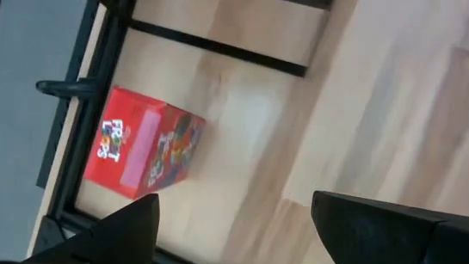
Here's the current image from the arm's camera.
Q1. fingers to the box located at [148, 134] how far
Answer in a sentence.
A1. Measured at the fingertips, my distance to the box is 0.106 metres.

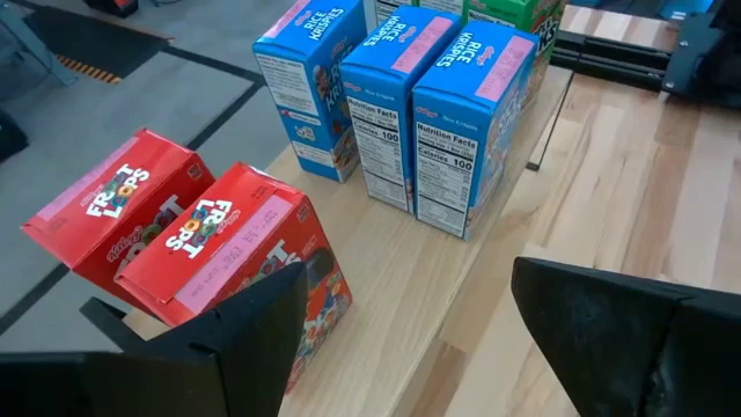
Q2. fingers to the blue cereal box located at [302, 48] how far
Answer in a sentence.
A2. Measured at the fingertips, my distance to the blue cereal box located at [302, 48] is 0.175 metres.

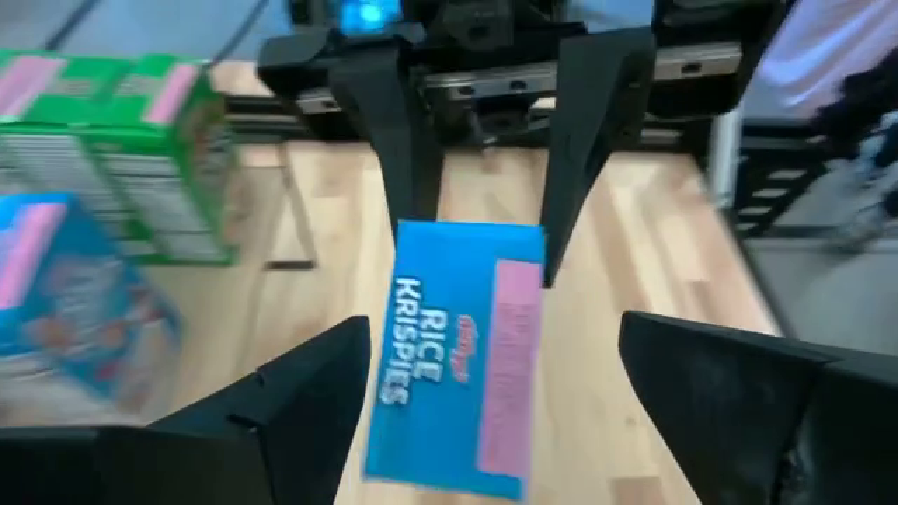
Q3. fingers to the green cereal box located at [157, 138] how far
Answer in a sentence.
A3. Measured at the fingertips, my distance to the green cereal box located at [157, 138] is 0.226 metres.

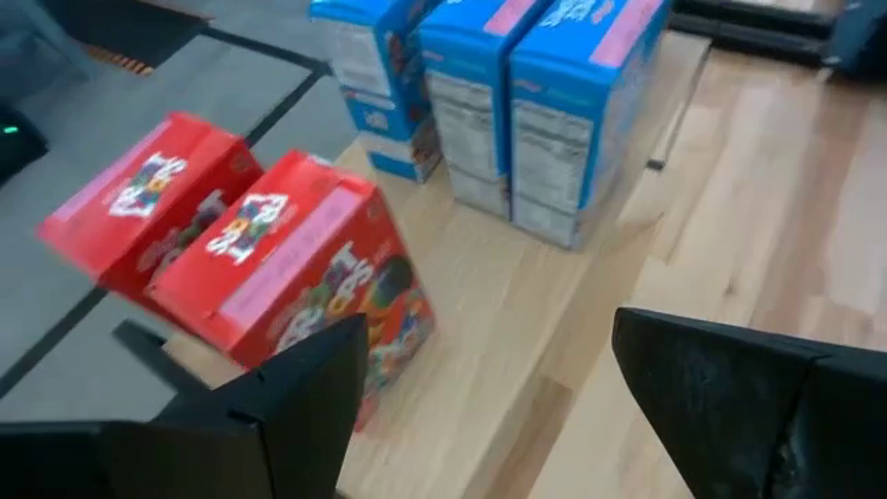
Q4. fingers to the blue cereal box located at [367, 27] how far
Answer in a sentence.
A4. Measured at the fingertips, my distance to the blue cereal box located at [367, 27] is 0.173 metres.

